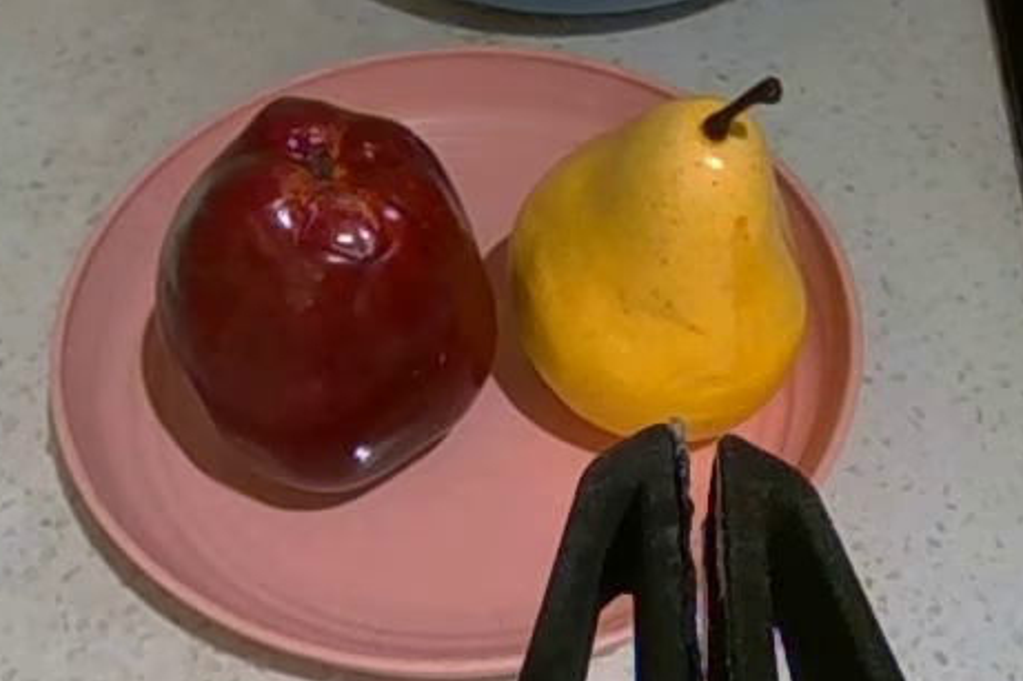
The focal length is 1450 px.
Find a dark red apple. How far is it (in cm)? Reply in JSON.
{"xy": [322, 267], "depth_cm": 27.8}
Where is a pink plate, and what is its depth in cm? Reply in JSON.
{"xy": [382, 582], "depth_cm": 32.2}
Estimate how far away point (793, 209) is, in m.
0.381
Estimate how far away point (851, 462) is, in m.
0.355
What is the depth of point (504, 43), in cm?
43.8
